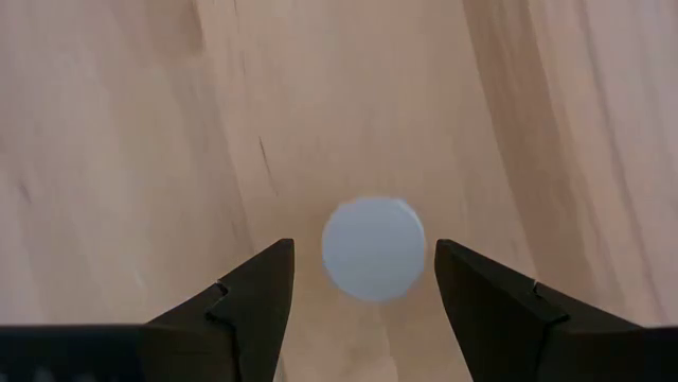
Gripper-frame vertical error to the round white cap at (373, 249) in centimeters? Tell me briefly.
You need 1.1 cm up.
